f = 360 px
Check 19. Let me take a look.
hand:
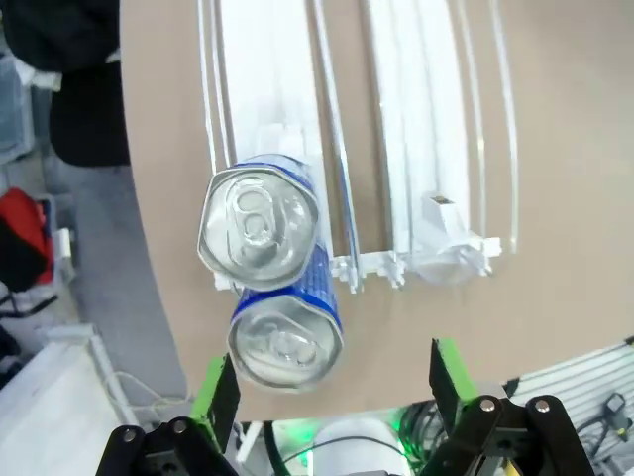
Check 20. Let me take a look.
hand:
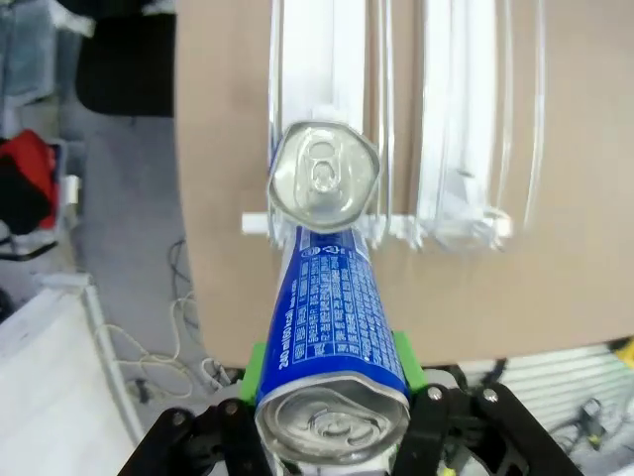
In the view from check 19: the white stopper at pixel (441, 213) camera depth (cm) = 23.9
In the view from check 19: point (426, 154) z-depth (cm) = 26.7
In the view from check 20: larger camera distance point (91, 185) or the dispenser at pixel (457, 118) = point (91, 185)
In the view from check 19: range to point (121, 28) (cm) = 23.7
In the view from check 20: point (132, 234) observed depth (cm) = 127.9
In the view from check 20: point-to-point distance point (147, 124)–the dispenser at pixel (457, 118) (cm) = 118.3
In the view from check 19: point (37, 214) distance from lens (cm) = 100.2
